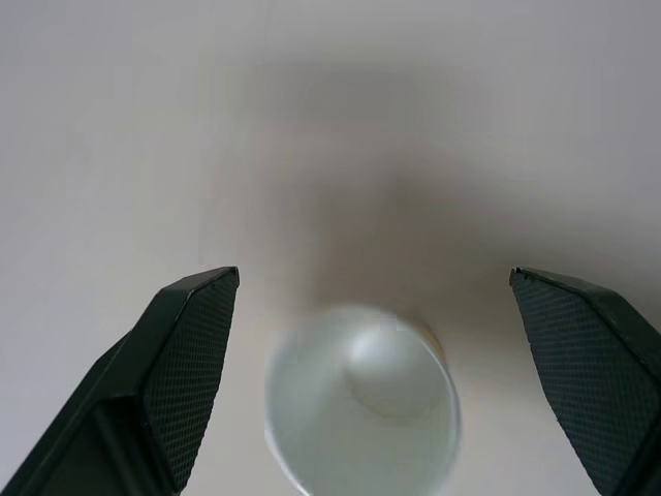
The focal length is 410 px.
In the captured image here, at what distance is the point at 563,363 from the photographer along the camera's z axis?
81mm

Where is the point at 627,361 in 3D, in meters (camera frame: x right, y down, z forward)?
(0.047, 0.018, 0.064)

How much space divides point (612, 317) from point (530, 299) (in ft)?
0.09

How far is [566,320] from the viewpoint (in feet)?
0.26

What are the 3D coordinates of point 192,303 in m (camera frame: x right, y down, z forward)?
(-0.025, 0.010, 0.074)

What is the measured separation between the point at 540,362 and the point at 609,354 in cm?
2.3

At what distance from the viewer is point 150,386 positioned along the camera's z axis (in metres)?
0.06

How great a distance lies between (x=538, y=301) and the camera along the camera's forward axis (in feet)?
0.30

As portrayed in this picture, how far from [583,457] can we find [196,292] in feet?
0.26

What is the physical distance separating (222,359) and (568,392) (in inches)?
2.86

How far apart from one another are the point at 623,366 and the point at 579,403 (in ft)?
0.05

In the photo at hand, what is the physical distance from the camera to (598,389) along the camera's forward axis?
0.231 ft

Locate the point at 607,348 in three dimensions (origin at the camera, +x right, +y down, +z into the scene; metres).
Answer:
(0.047, 0.017, 0.069)

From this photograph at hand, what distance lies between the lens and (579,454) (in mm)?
76

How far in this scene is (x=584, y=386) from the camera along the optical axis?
7.4cm

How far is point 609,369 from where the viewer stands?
68 millimetres

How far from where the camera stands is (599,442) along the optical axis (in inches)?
2.76

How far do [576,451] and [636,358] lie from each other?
1.06 inches
